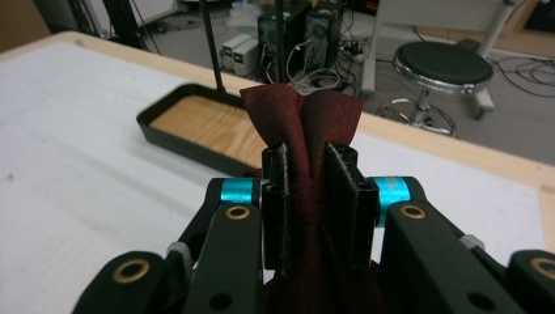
Prompt: distance camera the surface at (x=390, y=63)
I need it in inches. A rough figure will do. Answer in JSON.
Response: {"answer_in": 73}

Prompt: Is the camera more than 200 inches away from the surface at (x=348, y=38)? Answer in JSON.
Response: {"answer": false}

Prompt: Could you check if the surface at (x=464, y=190) is closer to the camera than 5 inches? Answer in JSON.
Response: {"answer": false}

Prompt: Find the depth of the surface at (x=340, y=219). I need it in inches. A rough figure will do. Answer in JSON.
Response: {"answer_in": 3}

Prompt: Give the depth of the surface at (x=503, y=50) relative to the camera. I need it in inches. A rough figure will do. Answer in JSON.
Response: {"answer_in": 78}

Prompt: Please determine whether the surface at (x=46, y=266) is closer to the camera than the surface at (x=29, y=71). Answer in JSON.
Response: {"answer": true}

